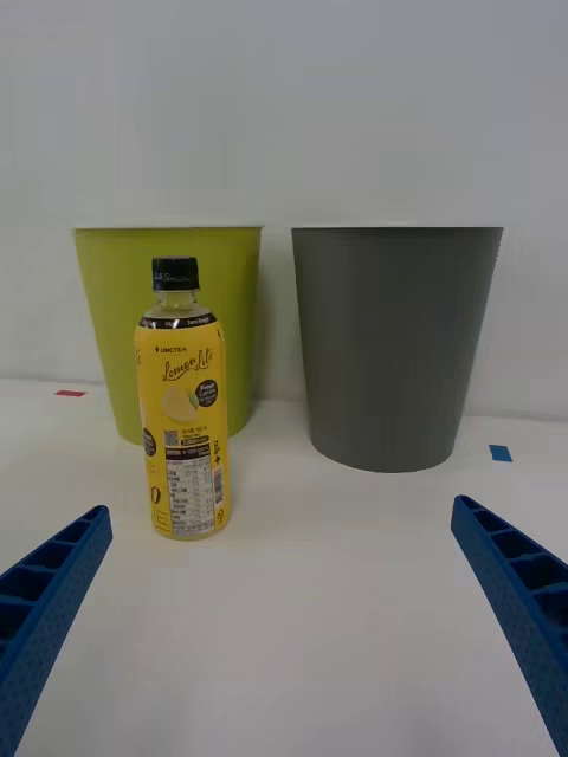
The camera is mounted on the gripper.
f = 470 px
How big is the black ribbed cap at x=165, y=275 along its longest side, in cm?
I'd say 2.9 cm.
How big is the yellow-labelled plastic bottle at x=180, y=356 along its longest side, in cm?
I'd say 20.7 cm.
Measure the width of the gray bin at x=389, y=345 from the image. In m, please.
0.163 m wide.
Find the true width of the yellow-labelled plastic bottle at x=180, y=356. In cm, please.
The yellow-labelled plastic bottle at x=180, y=356: about 5.9 cm.
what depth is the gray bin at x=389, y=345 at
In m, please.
It's 0.403 m away.
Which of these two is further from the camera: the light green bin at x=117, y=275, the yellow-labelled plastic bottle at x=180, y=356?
The light green bin is further away.
